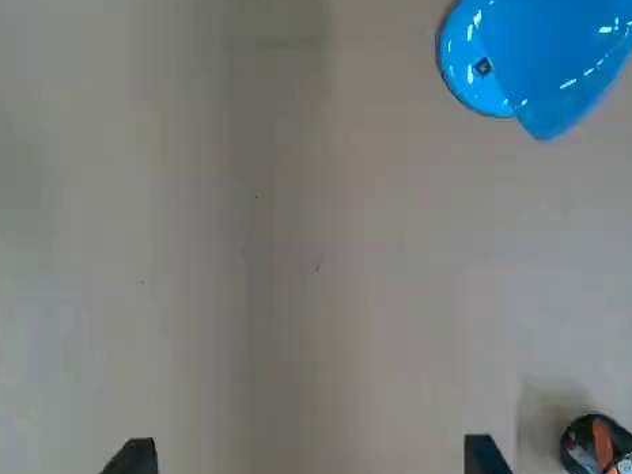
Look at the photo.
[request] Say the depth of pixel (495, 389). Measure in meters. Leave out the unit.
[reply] 0.585
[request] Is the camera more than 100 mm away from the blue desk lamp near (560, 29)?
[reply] Yes
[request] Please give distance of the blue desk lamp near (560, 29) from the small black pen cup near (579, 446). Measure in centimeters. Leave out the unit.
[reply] 48.6
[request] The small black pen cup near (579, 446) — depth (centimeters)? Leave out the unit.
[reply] 56.1
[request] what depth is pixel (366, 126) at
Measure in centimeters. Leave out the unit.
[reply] 56.7
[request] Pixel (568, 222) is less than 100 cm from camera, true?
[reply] Yes
